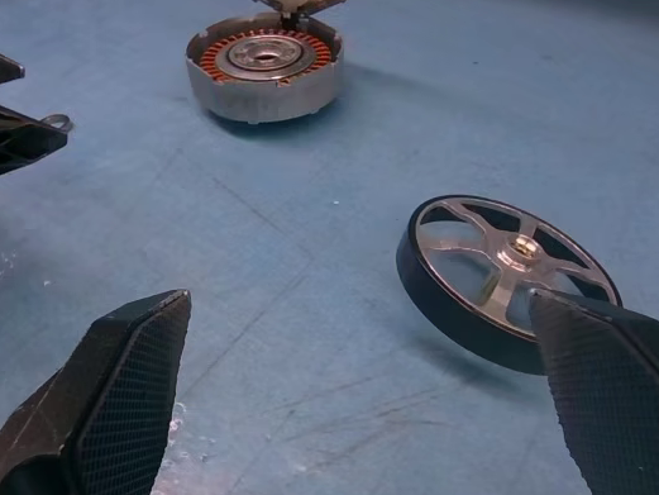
Measure how much further back the surface at (x=620, y=251) is relative to the surface at (x=180, y=493). Use a full sentence. -> In this image, the surface at (x=620, y=251) is behind the surface at (x=180, y=493) by roughly 78mm.
When you look at this photo, can you tell me which of the two, the surface at (x=598, y=212) or the surface at (x=587, y=290), is positioned farther away from the camera that took it? Use a full sentence. -> Between the surface at (x=598, y=212) and the surface at (x=587, y=290), the greater distance from the camera belongs to the surface at (x=598, y=212).
Find the distance between the surface at (x=397, y=174) and the camera. Use a full sentence. -> Measured from the camera, the surface at (x=397, y=174) is 273mm away.
Camera distance of the surface at (x=143, y=179)? Use a full sentence. -> The z-distance from the camera to the surface at (x=143, y=179) is 268mm.
what depth is the surface at (x=430, y=448) at
Use a full sentence. -> The range from the camera to the surface at (x=430, y=448) is 175mm.
